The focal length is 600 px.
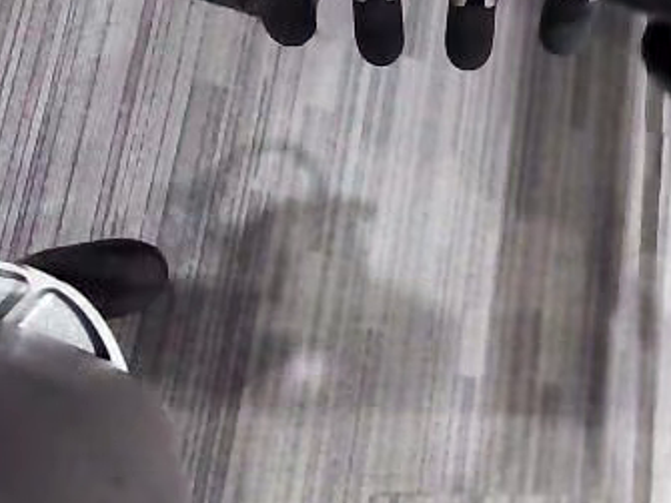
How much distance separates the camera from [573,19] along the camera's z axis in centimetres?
14.1

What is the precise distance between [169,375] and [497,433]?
1.134 ft

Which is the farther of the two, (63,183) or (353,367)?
(353,367)

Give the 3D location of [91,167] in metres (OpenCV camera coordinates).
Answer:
(-0.214, -0.077, 0.594)

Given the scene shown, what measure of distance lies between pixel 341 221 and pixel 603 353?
1.177ft

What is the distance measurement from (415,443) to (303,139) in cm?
33.7

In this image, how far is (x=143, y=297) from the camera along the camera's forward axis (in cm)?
58.2

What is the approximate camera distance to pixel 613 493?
705mm

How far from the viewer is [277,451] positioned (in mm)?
619

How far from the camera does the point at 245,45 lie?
2.059ft

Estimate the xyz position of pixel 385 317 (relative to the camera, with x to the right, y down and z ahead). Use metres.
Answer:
(0.054, 0.069, 0.648)

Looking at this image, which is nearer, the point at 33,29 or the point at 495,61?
the point at 33,29

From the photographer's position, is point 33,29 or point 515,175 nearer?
point 33,29

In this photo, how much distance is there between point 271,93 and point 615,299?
0.47 meters

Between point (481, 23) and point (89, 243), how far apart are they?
1.635ft

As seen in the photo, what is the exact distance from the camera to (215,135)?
617mm

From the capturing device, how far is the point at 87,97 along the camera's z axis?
0.59 m

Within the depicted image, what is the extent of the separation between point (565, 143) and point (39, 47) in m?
0.56

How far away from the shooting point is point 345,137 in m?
0.65

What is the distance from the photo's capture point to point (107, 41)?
60.0cm

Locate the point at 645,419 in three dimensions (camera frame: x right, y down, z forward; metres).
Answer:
(0.381, 0.209, 0.717)
